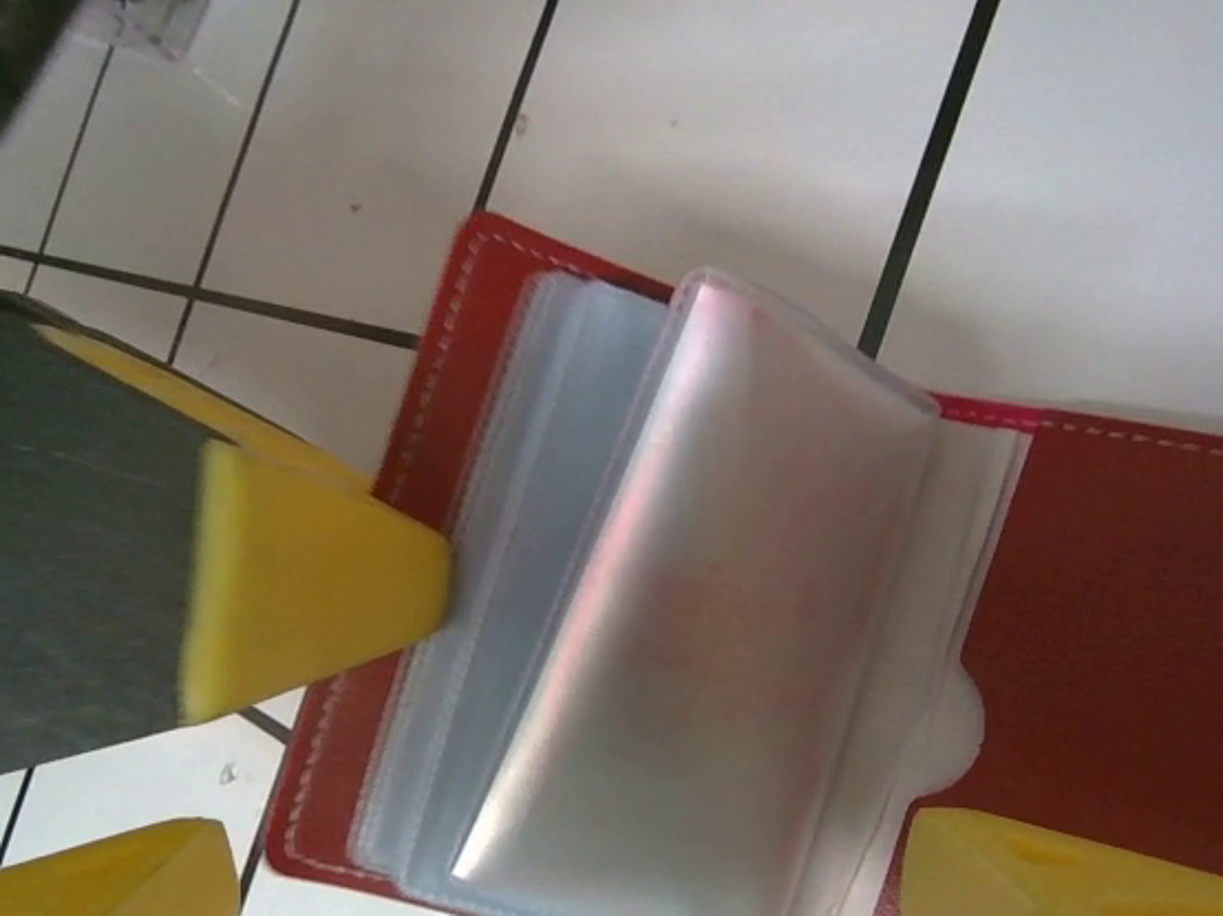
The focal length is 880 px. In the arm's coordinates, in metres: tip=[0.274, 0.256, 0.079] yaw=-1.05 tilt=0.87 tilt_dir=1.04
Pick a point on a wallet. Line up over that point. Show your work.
Wallet: pixel (787, 597)
Where the gripper would land: (675, 842)
Gap right in the image ≈ 0.016 m
Gap up in the image ≈ 0.032 m
Image right, in the arm's axes = (cos(yaw), sin(yaw)) = (cos(-1.05), sin(-1.05)) = (0.498, -0.867)
Image up, in the arm's axes = (-sin(yaw), cos(yaw)) = (0.867, 0.498)
Move = gap right × image right + gap up × image up = 0.016 × (0.498, -0.867) + 0.032 × (0.867, 0.498) = (0.036, 0.002) m
New position = tip + move = (0.274, 0.256) + (0.036, 0.002) = (0.310, 0.258) m
Distance to move = √(0.036² + 0.002²) = 0.036 m
Lined up before the move (within 0.02 m)? 0.036 ≥ 0.02, so no
